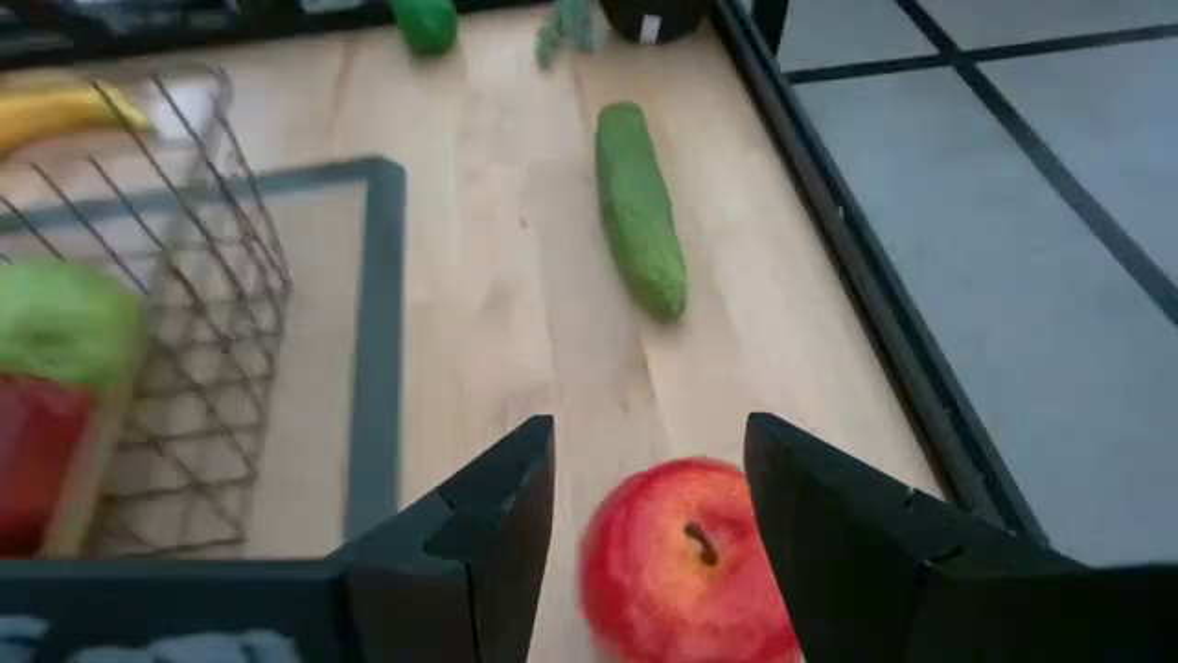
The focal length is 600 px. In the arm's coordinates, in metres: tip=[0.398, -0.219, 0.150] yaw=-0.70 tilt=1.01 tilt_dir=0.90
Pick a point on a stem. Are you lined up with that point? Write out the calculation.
Stem: at (692, 531)
Spot straight below the gripper: (641, 568)
Offset right in the picture ≈ 0.016 m
Offset up in the picture ≈ 0.010 m
Picture right, in the arm's axes = (cos(yaw), sin(yaw)) = (cos(-0.70), sin(-0.70)) = (0.765, -0.644)
Picture up, in the arm's axes = (-sin(yaw), cos(yaw)) = (0.644, 0.765)
Move = offset right * picture right + offset up * picture up = 0.016 * (0.765, -0.644) + 0.010 * (0.644, 0.765) = (0.019, -0.003) m
Target = tip + move = (0.398, -0.219) + (0.019, -0.003) = (0.417, -0.222) m
Length of the move = sqrt(0.019^2 + (-0.003)^2) = 0.019 m
Lined up (within 0.02 m)? 0.019 < 0.02, so yes
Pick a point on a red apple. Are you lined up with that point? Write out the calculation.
Red apple: at (681, 597)
Spot straight below the gripper: (641, 568)
Offset right in the picture ≈ 0.011 m
Offset up in the picture ≈ -0.009 m
Picture right, in the arm's axes = (cos(yaw), sin(yaw)) = (cos(-0.70), sin(-0.70)) = (0.765, -0.644)
Picture up, in the arm's axes = (-sin(yaw), cos(yaw)) = (0.644, 0.765)
Move = offset right * picture right + offset up * picture up = 0.011 * (0.765, -0.644) + (-0.009) * (0.644, 0.765) = (0.003, -0.014) m
Target = tip + move = (0.398, -0.219) + (0.003, -0.014) = (0.401, -0.233) m
Length of the move = sqrt(0.003^2 + (-0.014)^2) = 0.014 m
Lined up (within 0.02 m)? 0.014 < 0.02, so yes
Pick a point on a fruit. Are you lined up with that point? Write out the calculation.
Fruit: at (632, 190)
Spot straight below the gripper: (641, 568)
Offset right in the picture ≈ 0.006 m
Offset up in the picture ≈ 0.209 m
Picture right, in the arm's axes = (cos(yaw), sin(yaw)) = (cos(-0.70), sin(-0.70)) = (0.765, -0.644)
Picture up, in the arm's axes = (-sin(yaw), cos(yaw)) = (0.644, 0.765)
Move = offset right * picture right + offset up * picture up = 0.006 * (0.765, -0.644) + 0.209 * (0.644, 0.765) = (0.139, 0.156) m
Target = tip + move = (0.398, -0.219) + (0.139, 0.156) = (0.537, -0.063) m
Length of the move = sqrt(0.139^2 + 0.156^2) = 0.209 m
Lined up (within 0.02 m)? 0.209 >= 0.02, so no
